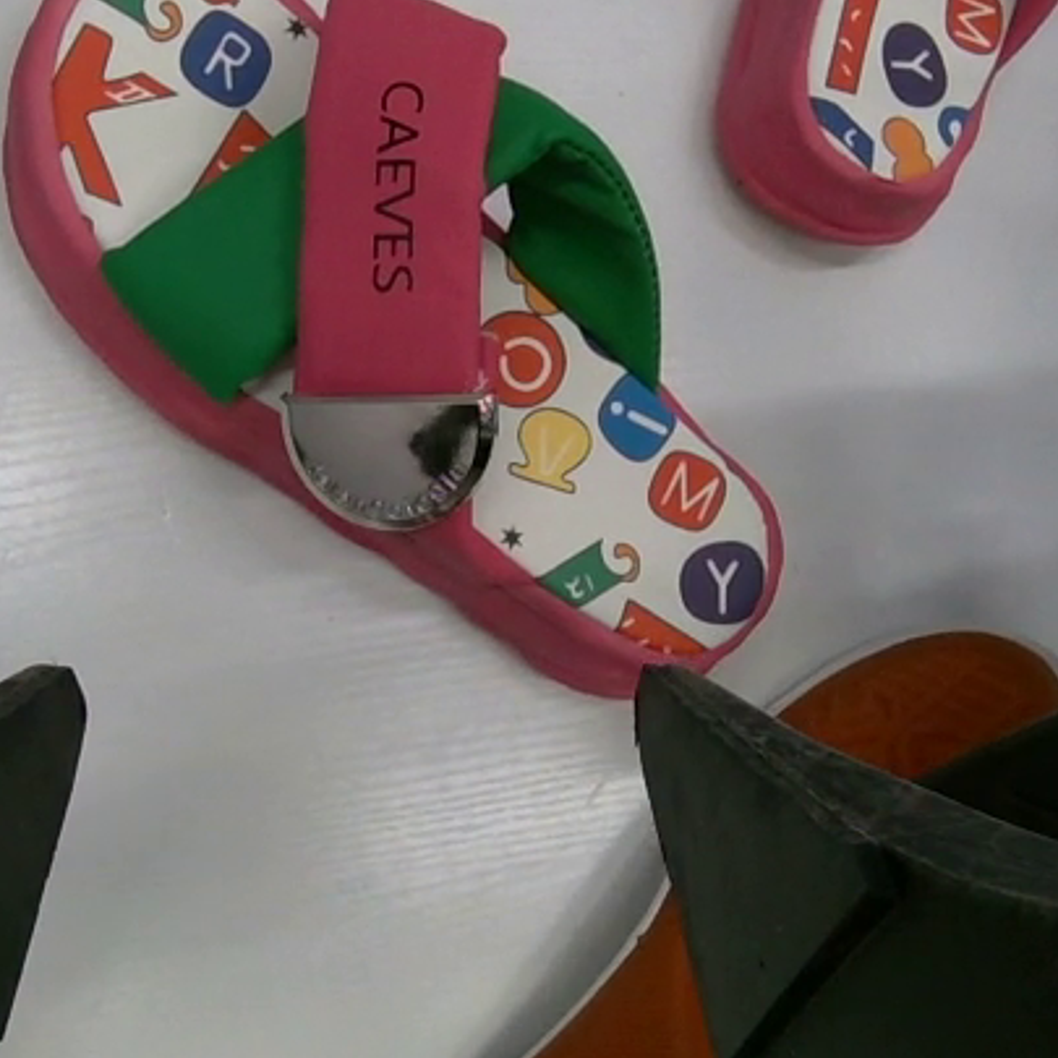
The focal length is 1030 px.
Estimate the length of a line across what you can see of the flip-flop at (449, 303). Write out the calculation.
Actual size ≈ 23.6 cm
Endpoints: (33, 26), (774, 520)
Apparent size = √((774 - 33)² + (520 - 26)²) = 891 px
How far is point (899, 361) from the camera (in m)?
0.351
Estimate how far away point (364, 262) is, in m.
0.229
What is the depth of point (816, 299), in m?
0.343
